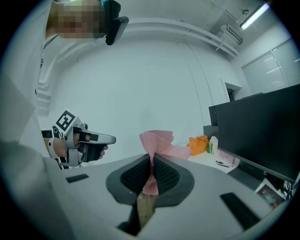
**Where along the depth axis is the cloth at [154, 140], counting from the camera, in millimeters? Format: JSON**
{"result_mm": 106}

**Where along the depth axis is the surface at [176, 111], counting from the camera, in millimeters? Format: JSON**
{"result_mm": 982}

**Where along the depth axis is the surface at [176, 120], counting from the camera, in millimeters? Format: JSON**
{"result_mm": 974}

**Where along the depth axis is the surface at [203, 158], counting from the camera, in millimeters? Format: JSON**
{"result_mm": 493}

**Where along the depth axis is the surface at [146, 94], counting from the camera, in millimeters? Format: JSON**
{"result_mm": 963}

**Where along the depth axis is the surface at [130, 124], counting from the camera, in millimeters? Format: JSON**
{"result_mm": 908}

